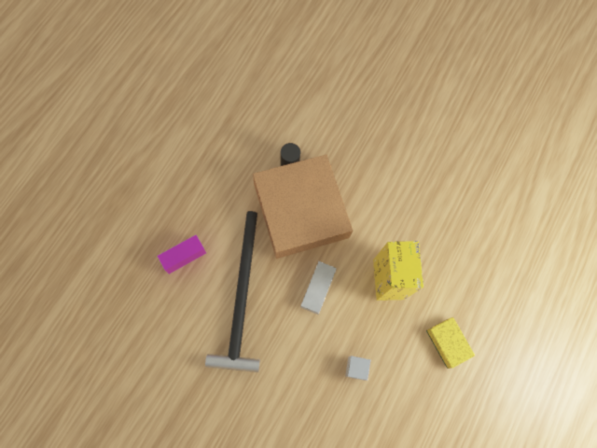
Query: i need the depth for the block at (182, 254)
Use cm.
Result: 113.3
Query: how far is the block at (182, 254) from the sponge at (451, 343) in real life
Use cm.
Result: 59.7
Query: Straight-line distance, the spot at (464, 433) to the box at (301, 205)? Use cm.
Result: 58.1
Query: Which object, the spot at (477, 200) or the spot at (411, 284), has more distance to the camera?
Result: spot at (477, 200)
